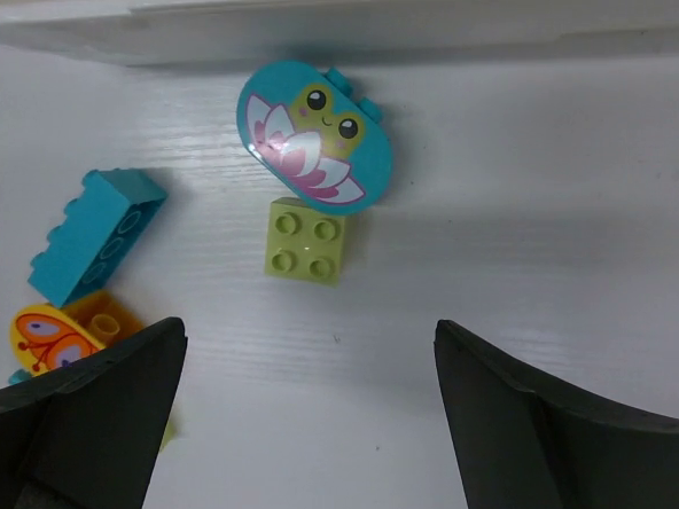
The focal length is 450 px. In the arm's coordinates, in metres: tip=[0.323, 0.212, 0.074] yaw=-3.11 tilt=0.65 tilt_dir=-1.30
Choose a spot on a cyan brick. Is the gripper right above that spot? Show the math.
Cyan brick: pixel (95, 234)
Where the gripper would land: (337, 282)
Error right in the picture ≈ -0.096 m
Error up in the picture ≈ 0.025 m
Picture right, in the arm's axes = (cos(yaw), sin(yaw)) = (cos(-3.11), sin(-3.11)) = (-1.000, -0.032)
Picture up, in the arm's axes = (-sin(yaw), cos(yaw)) = (0.032, -1.000)
Move = error right × picture right + error up × picture up = -0.096 × (-1.000, -0.032) + 0.025 × (0.032, -1.000) = (0.097, -0.022) m
New position = tip + move = (0.323, 0.212) + (0.097, -0.022) = (0.420, 0.190) m
Distance to move = √(0.097² + (-0.022)²) = 0.099 m
Lined up (within 0.02 m)? 0.099 ≥ 0.02, so no
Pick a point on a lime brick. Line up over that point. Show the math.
Lime brick: pixel (307, 237)
Where the gripper would land: (337, 282)
Error right in the picture ≈ -0.009 m
Error up in the picture ≈ 0.023 m
Picture right, in the arm's axes = (cos(yaw), sin(yaw)) = (cos(-3.11), sin(-3.11)) = (-1.000, -0.032)
Picture up, in the arm's axes = (-sin(yaw), cos(yaw)) = (0.032, -1.000)
Move = error right × picture right + error up × picture up = -0.009 × (-1.000, -0.032) + 0.023 × (0.032, -1.000) = (0.010, -0.023) m
New position = tip + move = (0.323, 0.212) + (0.010, -0.023) = (0.333, 0.189) m
Distance to move = √(0.010² + (-0.023)²) = 0.025 m
Already lined up (within 0.02 m)? 0.025 ≥ 0.02, so no
